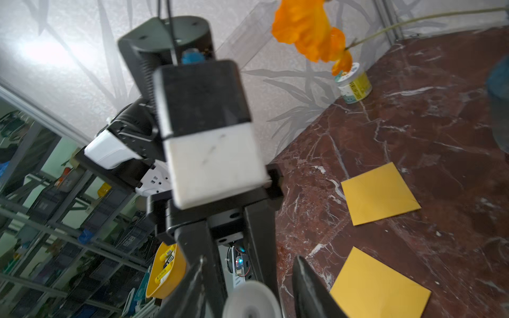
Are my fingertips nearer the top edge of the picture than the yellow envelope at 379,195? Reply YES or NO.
NO.
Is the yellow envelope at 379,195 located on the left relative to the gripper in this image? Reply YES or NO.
NO.
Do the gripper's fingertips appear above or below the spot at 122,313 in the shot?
Above.
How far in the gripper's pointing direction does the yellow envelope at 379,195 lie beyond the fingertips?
23.2 centimeters.
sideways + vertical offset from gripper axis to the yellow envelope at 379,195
26.1 centimeters right; 13.3 centimeters down.
